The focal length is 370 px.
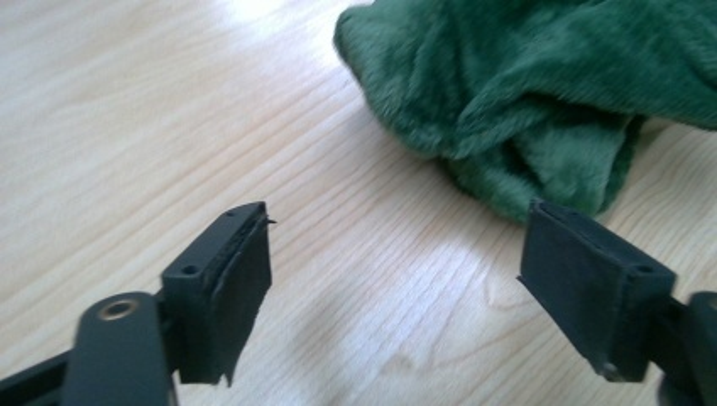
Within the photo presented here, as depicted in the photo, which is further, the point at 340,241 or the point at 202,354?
the point at 340,241

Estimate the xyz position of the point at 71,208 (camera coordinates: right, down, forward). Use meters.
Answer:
(-0.133, 0.003, 0.169)

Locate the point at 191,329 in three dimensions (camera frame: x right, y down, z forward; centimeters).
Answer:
(-3.0, 2.3, 6.6)

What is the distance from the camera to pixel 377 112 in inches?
4.81

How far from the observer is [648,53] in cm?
10.5

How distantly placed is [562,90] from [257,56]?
168 millimetres

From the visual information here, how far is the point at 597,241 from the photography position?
0.073 metres

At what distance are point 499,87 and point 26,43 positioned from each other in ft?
1.062

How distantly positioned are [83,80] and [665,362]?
293 millimetres

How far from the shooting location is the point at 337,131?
0.174m

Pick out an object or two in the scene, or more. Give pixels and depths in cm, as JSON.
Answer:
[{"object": "cloth", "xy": [541, 83], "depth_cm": 10.6}]

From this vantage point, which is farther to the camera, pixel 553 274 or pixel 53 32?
pixel 53 32

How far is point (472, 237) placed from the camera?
137 millimetres

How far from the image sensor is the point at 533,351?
11.4 centimetres

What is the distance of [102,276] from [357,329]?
10.7 cm

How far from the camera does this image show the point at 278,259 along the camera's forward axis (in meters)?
0.142

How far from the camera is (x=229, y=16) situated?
0.242 metres

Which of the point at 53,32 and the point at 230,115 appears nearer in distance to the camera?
the point at 230,115
